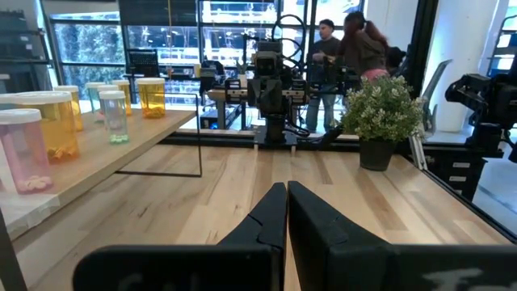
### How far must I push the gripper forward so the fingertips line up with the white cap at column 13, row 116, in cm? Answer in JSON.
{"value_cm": 8.5}

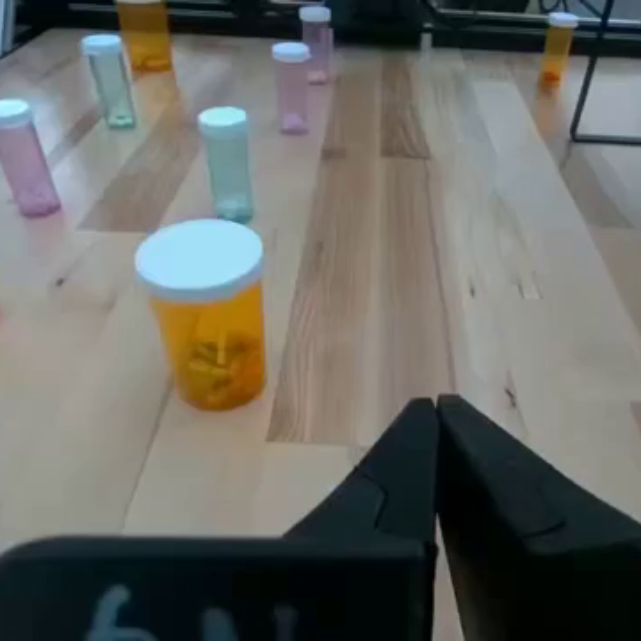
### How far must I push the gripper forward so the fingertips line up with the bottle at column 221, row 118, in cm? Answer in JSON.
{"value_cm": 23.5}

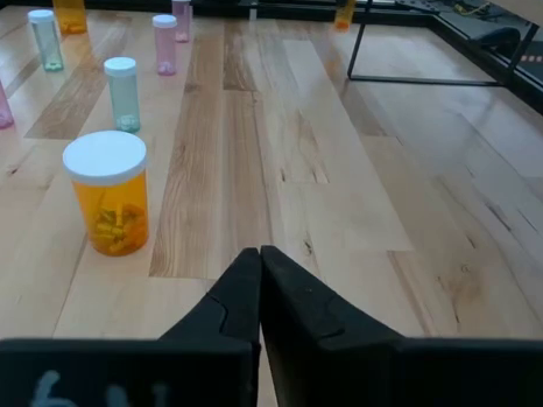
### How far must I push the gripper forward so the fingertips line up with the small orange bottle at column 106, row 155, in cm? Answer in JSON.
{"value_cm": 10.5}

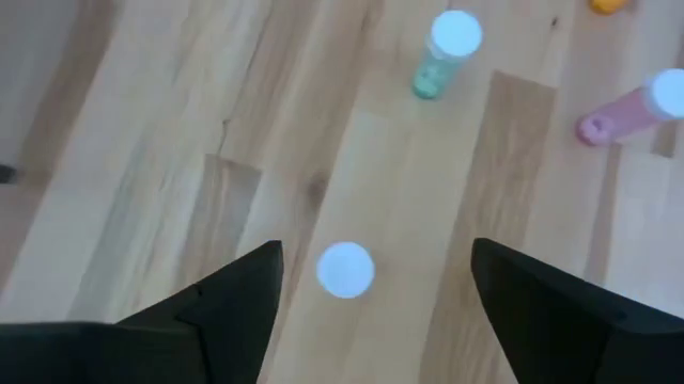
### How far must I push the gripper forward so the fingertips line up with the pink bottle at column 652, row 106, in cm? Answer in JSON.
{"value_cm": 9.1}

